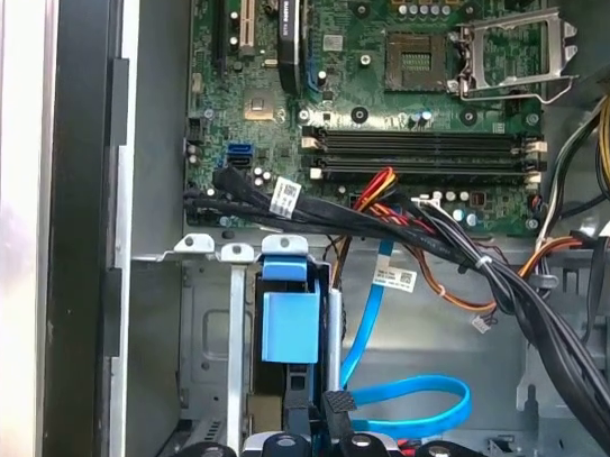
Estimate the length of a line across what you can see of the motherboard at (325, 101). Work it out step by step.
Real size ~ 24.1 cm
Edge pixels: (189, 101), (539, 101)
Apparent size = 539 - 189 = 350 px
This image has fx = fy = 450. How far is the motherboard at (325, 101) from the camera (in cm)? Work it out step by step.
Distance from the camera = focal length * real size / apparent size = 450 * 24.1 / 350 = 31.0 cm
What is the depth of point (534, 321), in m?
0.223
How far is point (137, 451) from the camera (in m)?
0.221
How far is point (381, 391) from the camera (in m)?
0.219
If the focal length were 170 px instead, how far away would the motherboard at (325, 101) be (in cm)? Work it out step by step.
Distance from the camera = focal length * real size / apparent size = 170 * 24.1 / 350 = 11.7 cm
